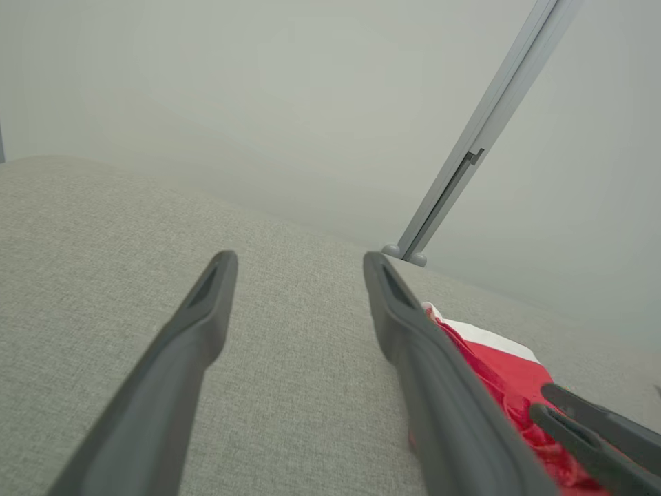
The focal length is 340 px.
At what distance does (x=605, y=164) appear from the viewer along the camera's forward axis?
2.226ft

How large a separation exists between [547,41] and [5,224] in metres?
0.799

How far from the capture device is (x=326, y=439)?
9.10 inches

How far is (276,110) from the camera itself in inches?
26.01

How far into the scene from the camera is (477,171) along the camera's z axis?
707 millimetres

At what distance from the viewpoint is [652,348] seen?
35.49 inches

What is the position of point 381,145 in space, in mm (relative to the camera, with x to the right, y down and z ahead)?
(101, -207, 685)

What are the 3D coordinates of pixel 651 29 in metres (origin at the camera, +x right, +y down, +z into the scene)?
(0.539, -0.366, 0.554)

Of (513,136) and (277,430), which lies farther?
(513,136)

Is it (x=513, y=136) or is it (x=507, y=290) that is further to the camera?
(x=507, y=290)

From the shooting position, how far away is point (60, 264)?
0.881 feet

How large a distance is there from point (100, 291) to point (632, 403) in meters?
0.567

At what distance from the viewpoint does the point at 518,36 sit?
1.875 feet

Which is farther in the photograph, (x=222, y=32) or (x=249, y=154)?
(x=249, y=154)

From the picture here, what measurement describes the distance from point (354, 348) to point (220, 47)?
1.968ft

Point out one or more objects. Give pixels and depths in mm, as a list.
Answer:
- garment [492, 366]: 286 mm

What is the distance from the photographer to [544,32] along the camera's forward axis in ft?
1.863

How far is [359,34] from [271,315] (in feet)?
1.739
